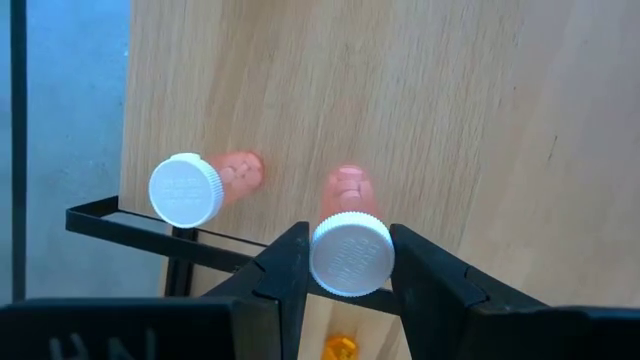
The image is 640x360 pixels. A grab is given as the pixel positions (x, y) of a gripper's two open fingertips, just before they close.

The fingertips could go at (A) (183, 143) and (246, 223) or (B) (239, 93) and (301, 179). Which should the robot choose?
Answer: A

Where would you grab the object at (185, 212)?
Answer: [[197, 126], [237, 230]]

